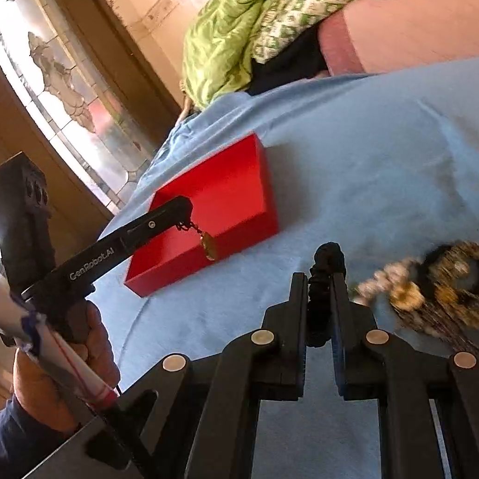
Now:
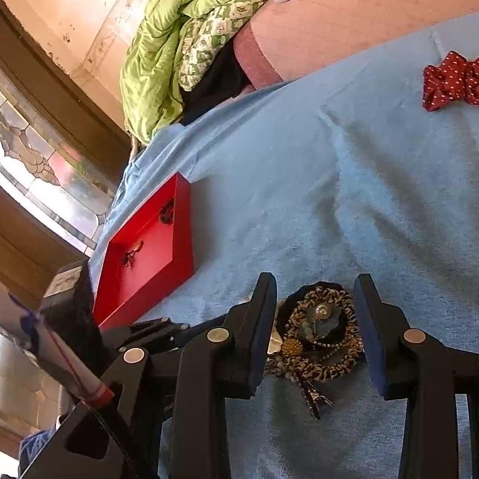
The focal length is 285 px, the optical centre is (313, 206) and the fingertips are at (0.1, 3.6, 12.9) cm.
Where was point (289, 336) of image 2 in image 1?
[442, 284]
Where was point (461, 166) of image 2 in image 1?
out of view
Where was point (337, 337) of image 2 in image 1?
[478, 291]
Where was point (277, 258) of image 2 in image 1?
[396, 222]
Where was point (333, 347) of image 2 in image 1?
[478, 299]
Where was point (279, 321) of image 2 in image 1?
[419, 276]
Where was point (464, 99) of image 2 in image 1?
out of view
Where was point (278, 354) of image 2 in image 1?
[415, 310]
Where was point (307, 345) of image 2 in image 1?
[458, 295]
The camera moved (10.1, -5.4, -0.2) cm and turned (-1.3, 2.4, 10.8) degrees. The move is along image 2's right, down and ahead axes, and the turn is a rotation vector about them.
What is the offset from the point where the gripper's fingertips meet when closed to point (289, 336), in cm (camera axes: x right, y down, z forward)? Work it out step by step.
In image 1: (442, 284)
Lens distortion: too large to triangulate
Depth ≈ 17.5 cm
Right of the camera ≈ -1.6 cm
Down from the camera ≈ 8.6 cm
From the fingertips = (right, down, depth) − fingertips = (-1.6, 8.6, 17.5) − (0.1, 3.6, 12.9) = (-1.7, 5.0, 4.6) cm
Between the fingers? no
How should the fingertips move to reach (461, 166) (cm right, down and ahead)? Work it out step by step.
In image 1: out of view, so can't triangulate
Depth ≈ 20.6 cm
Right of the camera ≈ 11.9 cm
Down from the camera ≈ -3.2 cm
From the fingertips = (right, down, depth) − fingertips = (11.9, -3.2, 20.6) − (0.1, 3.6, 12.9) = (11.8, -6.8, 7.7) cm
Between the fingers? no
